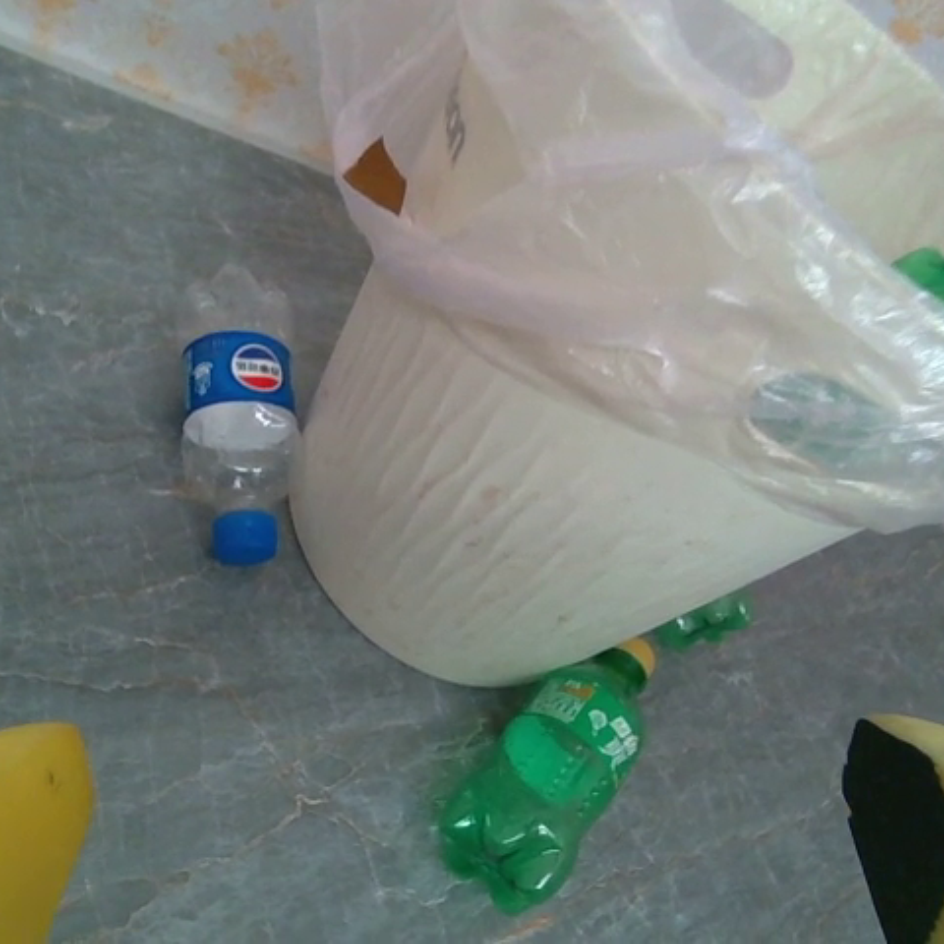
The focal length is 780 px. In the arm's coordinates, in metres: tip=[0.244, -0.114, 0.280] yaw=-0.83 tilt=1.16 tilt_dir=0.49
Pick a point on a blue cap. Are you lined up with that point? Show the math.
Blue cap: at (244, 537)
Going straight down, the gripper lands: below the image
Offset right in the image ≈ 0.016 m
Offset up in the image ≈ 0.167 m
Image right, in the arm's axes = (cos(yaw), sin(yaw)) = (cos(-0.83), sin(-0.83)) = (0.675, -0.738)
Image up, in the arm's axes = (-sin(yaw), cos(yaw)) = (0.738, 0.675)
Move = offset right × image right + offset up × image up = 0.016 × (0.675, -0.738) + 0.167 × (0.738, 0.675) = (0.134, 0.101) m
Goal = tip + move = (0.244, -0.114) + (0.134, 0.101) = (0.378, -0.013) m
Length of the move = √(0.134² + 0.101²) = 0.168 m
Lined up (within 0.02 m)? 0.168 ≥ 0.02, so no
